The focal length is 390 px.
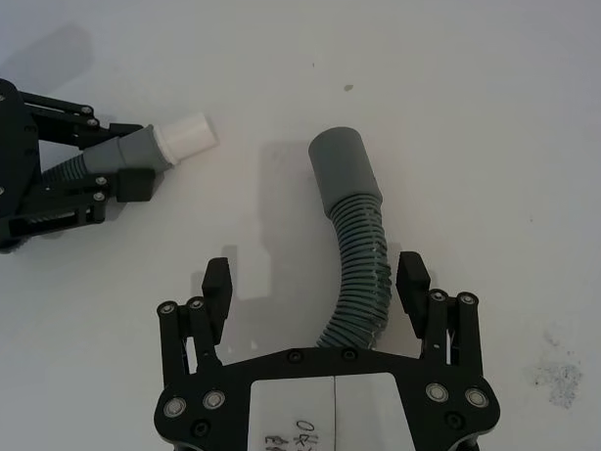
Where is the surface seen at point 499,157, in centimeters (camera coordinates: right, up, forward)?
(9.1, 3.1, 17.4)

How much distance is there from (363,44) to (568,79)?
101 millimetres

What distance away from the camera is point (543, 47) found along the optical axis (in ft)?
0.628

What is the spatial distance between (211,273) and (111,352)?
0.058 meters

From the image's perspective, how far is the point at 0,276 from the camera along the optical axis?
18.3 cm

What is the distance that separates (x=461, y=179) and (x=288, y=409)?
12.6 cm

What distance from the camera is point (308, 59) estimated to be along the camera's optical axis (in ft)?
0.674

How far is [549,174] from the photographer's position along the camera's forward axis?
0.553ft

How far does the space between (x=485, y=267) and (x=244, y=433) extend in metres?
0.116

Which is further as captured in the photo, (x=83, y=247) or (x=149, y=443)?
(x=83, y=247)

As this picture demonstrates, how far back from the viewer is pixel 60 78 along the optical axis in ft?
0.726

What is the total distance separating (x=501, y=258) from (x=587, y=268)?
0.108 feet

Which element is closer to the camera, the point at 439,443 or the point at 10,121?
the point at 439,443

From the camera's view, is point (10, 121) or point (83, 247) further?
point (83, 247)

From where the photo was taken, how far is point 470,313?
14.1 cm

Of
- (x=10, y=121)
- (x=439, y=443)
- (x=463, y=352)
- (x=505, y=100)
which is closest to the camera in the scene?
(x=439, y=443)

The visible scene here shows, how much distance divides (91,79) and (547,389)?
0.267m

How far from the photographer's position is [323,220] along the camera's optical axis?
174mm

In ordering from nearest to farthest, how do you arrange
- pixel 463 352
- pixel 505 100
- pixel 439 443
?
pixel 439 443 → pixel 463 352 → pixel 505 100

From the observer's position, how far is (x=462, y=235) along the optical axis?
0.164m

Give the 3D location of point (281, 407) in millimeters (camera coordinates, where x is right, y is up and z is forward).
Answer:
(-5, -48, 101)

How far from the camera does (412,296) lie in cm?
15.4

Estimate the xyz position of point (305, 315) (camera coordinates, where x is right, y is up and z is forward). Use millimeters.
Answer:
(2, -38, 160)
